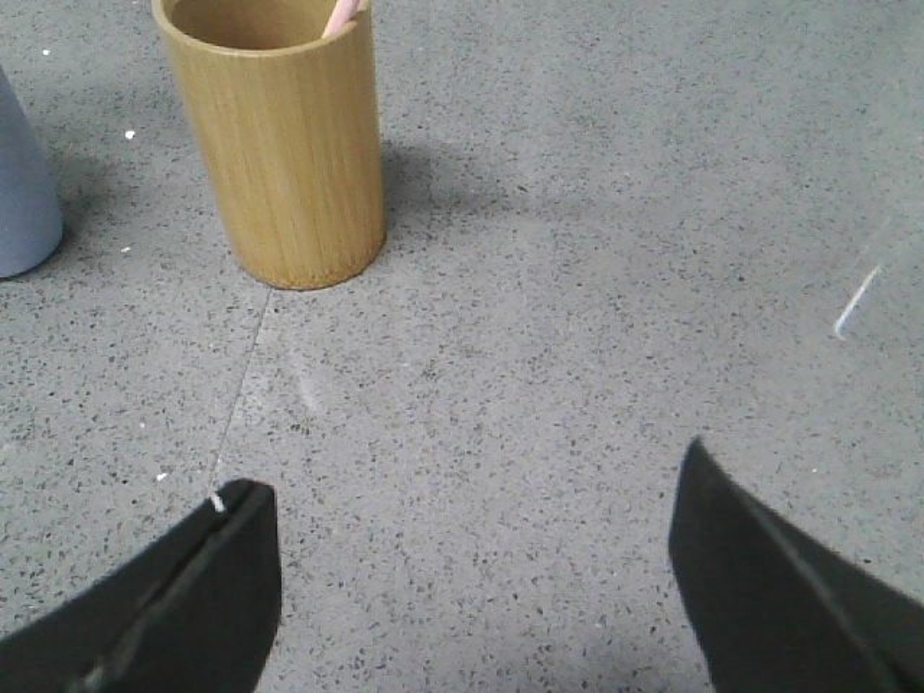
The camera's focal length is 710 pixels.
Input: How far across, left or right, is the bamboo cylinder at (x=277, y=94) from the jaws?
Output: 2.8 in left
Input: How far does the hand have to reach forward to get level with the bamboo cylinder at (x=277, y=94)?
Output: approximately 7.1 in
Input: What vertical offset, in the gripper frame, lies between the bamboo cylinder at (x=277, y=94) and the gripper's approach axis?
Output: 2.3 in up
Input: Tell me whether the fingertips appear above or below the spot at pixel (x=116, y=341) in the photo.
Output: below
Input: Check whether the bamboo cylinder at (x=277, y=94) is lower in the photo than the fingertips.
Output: no
